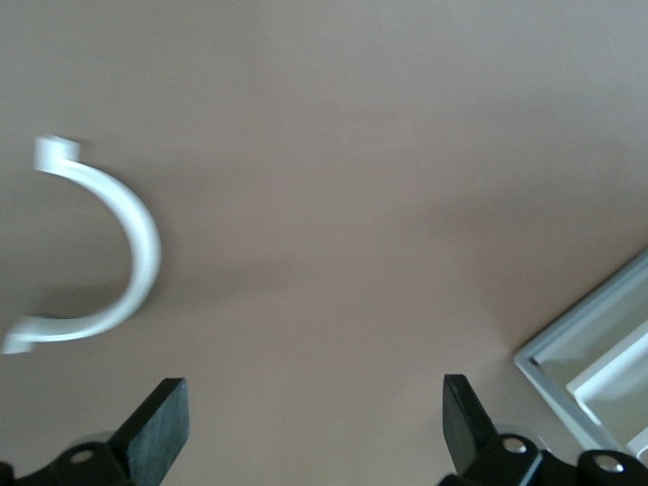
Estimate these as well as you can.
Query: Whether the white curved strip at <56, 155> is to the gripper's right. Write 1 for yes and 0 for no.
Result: 0
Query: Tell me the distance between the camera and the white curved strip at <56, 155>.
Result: 0.349 metres.
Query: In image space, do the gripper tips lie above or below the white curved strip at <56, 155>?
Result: The gripper tips appear below the white curved strip at <56, 155> in the image.
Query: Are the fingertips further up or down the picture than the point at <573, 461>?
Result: The fingertips are further up in the picture.
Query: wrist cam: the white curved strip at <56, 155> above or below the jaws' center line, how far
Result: Target offset 0.100 metres up.
